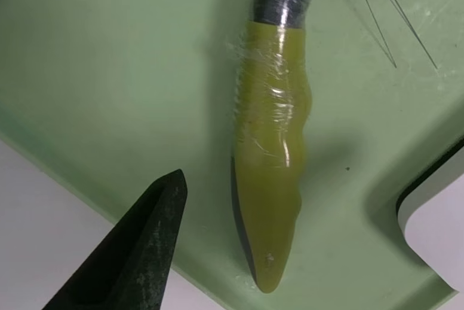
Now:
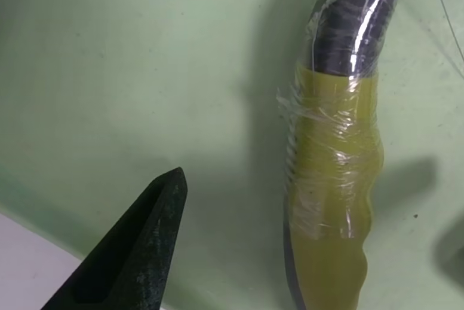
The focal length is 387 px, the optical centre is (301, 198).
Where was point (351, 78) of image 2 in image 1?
[281, 26]
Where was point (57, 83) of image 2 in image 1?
[52, 29]
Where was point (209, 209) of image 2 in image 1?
[172, 149]
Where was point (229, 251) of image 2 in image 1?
[188, 190]
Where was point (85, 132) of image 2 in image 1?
[72, 73]
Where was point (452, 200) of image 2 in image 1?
[378, 157]
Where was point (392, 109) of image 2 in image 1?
[326, 72]
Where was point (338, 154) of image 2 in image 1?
[272, 90]
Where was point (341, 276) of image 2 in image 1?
[276, 202]
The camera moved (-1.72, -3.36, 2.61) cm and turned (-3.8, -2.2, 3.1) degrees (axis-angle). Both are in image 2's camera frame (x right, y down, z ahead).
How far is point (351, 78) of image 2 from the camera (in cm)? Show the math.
In image 1: (281, 26)
Lens distortion: small
Without the rotation = (281, 26) rotated by (3.8, 2.2, -3.1) degrees = (285, -4)
Shift in y = -4 - 78 = -82 px
Pixels from centre = -4 - 198 = -202 px
Depth = (focal length * move down - pixels from centre * move ahead) / shift = (387 * (-3.36) - (-202) * 2.61) / (-82) = (-1300.32 - (-527.22)) / (-82) = -773.1 / (-82) = 9.4 cm
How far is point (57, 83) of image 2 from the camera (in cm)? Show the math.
In image 1: (52, 29)
Lens distortion: small
Without the rotation = (52, 29) rotated by (3.8, 2.2, -3.1) degrees = (56, 16)
Shift in y = 16 - 83 = -67 px
Pixels from centre = 16 - 198 = -182 px
Depth = (focal length * move down - pixels from centre * move ahead) / shift = (387 * (-3.36) - (-182) * 2.61) / (-67) = (-1300.32 - (-475.02)) / (-67) = -825.3 / (-67) = 12.3 cm
